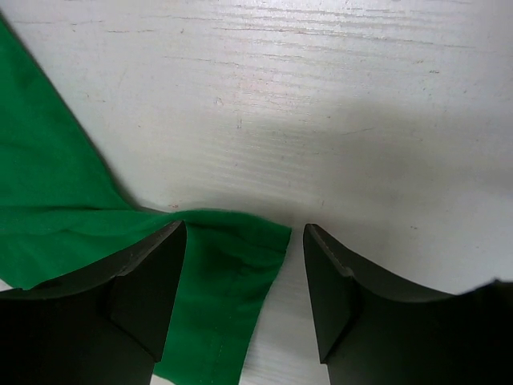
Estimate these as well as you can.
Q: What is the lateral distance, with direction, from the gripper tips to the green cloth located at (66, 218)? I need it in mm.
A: About 103 mm left, I think.
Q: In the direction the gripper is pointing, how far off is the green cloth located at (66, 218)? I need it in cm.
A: 2.2 cm.
